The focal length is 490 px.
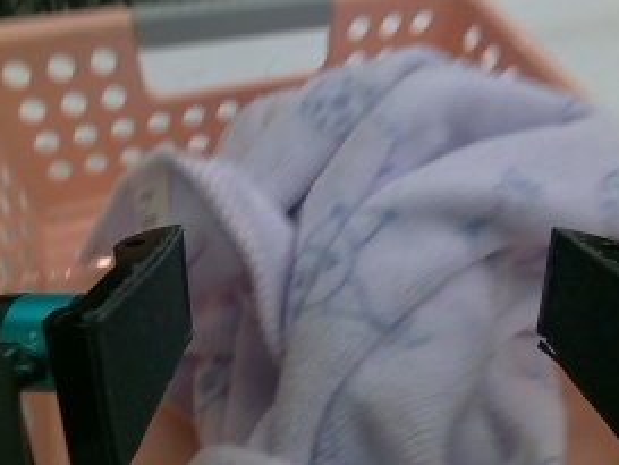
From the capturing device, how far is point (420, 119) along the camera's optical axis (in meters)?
0.148

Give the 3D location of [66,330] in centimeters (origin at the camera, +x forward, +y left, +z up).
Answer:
(6.4, 3.2, -1.3)

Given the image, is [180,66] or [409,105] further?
[180,66]

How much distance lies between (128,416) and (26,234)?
154 mm

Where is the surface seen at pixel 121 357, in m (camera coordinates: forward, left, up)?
(0.070, 0.027, -0.018)

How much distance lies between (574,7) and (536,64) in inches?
10.26

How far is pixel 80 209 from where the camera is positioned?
0.225 metres

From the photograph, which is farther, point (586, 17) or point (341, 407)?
point (586, 17)

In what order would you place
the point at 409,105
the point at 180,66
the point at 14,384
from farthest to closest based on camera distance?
the point at 180,66, the point at 409,105, the point at 14,384

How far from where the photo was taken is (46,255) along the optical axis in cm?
21.2

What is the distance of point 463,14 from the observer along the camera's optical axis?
21.4 cm

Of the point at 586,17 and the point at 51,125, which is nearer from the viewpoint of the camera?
the point at 51,125

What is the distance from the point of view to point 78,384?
6.6 centimetres

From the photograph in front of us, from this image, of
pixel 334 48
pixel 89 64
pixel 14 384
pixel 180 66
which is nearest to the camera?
pixel 14 384

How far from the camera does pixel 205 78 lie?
0.296 meters

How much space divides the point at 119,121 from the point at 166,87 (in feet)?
0.285

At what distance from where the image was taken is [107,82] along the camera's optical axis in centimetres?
19.6

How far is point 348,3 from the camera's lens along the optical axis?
20.5cm

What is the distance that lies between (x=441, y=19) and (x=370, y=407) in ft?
0.605

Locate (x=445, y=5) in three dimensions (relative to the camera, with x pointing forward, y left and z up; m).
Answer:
(0.217, -0.061, 0.101)

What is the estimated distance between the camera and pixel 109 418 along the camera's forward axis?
67mm

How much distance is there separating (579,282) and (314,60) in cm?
26.3

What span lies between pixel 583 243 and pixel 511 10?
0.352 meters
